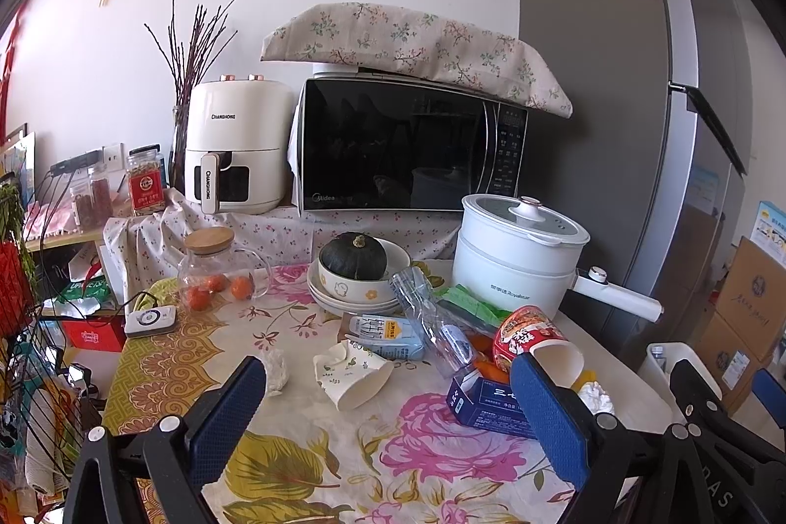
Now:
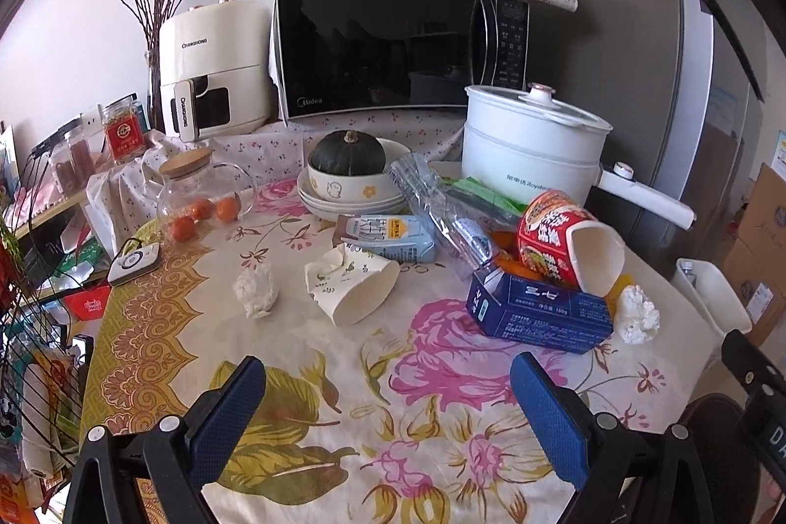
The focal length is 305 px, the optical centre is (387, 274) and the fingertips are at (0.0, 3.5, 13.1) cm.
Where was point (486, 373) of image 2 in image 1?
[458, 454]
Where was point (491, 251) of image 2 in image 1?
[470, 355]
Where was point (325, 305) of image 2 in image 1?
[331, 393]
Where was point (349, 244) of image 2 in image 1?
[352, 341]
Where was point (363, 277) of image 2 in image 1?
[364, 374]
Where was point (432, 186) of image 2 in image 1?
[425, 298]
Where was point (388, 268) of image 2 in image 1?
[384, 367]
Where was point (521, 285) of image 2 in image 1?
[491, 388]
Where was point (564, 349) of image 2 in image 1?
[525, 436]
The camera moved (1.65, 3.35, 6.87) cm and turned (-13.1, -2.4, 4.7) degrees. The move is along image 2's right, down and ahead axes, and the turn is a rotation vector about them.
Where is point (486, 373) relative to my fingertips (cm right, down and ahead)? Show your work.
Match in image 1: (458, 454)
Lens distortion: too large to triangulate
Depth by eye ≈ 24.7 cm
Right of the camera ≈ 8.7 cm
Down from the camera ≈ 8.7 cm
From the fingertips = (right, down, depth) − fingertips = (8.7, 8.7, 24.7) − (0.0, 3.5, 13.1) = (8.7, 5.2, 11.6) cm
Is that point where the fingertips would close? no
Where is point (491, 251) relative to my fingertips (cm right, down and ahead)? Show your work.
Match in image 1: (470, 355)
Lens distortion: too large to triangulate
Depth by eye ≈ 32.0 cm
Right of the camera ≈ 11.4 cm
Down from the camera ≈ -2.5 cm
From the fingertips = (right, down, depth) − fingertips = (11.4, -2.5, 32.0) − (0.0, 3.5, 13.1) = (11.4, -6.0, 18.9) cm
Is that point where the fingertips would close? no
